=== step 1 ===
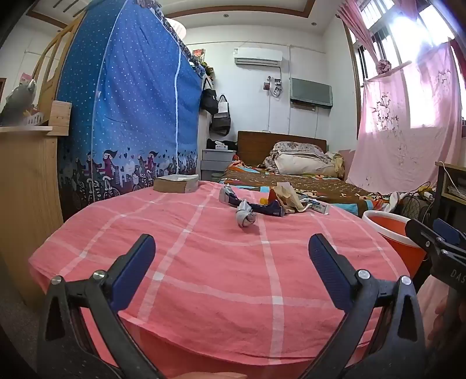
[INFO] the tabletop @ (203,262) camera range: 16.9 cm
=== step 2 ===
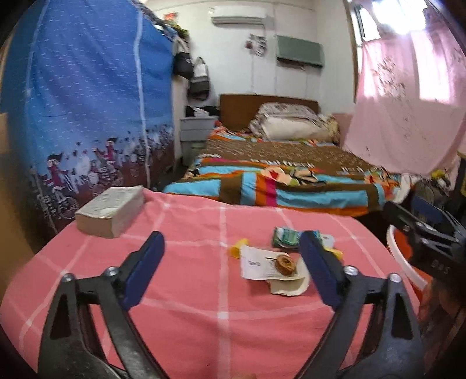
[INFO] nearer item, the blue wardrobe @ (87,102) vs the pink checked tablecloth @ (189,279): The pink checked tablecloth
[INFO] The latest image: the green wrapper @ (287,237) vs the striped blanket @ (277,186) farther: The striped blanket
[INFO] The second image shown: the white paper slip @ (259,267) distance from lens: 17.2 cm
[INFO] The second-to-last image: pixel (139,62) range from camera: 70.6 cm
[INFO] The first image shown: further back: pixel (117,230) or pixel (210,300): Pixel (117,230)
